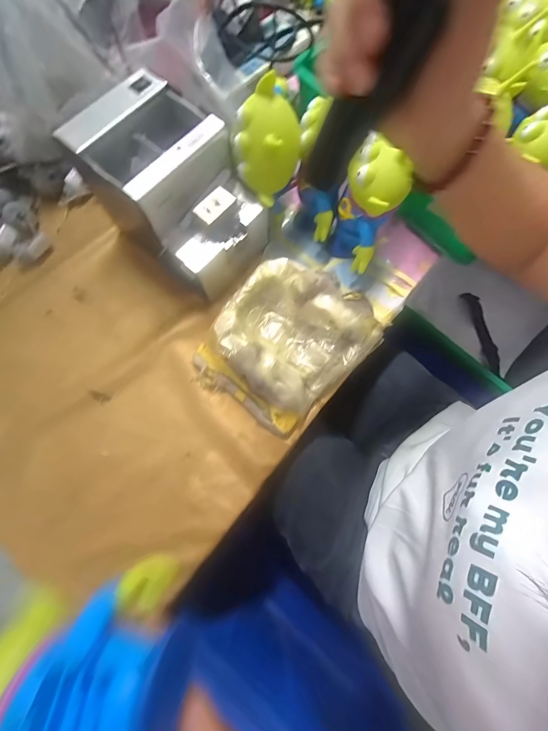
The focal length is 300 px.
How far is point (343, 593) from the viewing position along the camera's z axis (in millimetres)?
368

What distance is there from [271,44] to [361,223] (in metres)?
0.373

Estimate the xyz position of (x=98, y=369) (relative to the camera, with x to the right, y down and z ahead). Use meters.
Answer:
(-0.225, 0.005, 0.389)

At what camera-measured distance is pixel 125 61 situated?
0.343m

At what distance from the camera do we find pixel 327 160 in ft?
1.286

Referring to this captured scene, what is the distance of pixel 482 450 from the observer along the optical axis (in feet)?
0.782

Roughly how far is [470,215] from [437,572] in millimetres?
284

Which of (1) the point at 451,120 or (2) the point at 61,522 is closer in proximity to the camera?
(1) the point at 451,120

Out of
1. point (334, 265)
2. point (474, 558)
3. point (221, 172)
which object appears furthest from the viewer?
point (334, 265)

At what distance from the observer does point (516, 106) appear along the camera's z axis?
15.77 inches

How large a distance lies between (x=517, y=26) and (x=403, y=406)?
0.500 metres

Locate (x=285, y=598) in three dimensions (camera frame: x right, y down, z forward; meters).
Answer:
(0.026, 0.510, 0.666)

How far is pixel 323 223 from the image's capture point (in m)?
0.382

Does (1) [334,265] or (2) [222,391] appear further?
(1) [334,265]

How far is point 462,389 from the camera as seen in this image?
70.2 cm

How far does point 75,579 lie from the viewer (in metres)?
0.312

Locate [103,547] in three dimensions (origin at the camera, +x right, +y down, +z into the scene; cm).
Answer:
(-18.4, 19.6, 32.8)

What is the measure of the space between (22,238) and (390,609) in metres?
0.637

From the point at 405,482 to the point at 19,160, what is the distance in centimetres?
63.3

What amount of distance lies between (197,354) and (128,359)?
0.302 ft

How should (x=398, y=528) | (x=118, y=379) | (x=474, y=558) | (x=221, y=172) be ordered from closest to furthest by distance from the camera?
(x=474, y=558), (x=398, y=528), (x=221, y=172), (x=118, y=379)

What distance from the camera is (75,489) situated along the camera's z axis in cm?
35.1

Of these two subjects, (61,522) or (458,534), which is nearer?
(458,534)
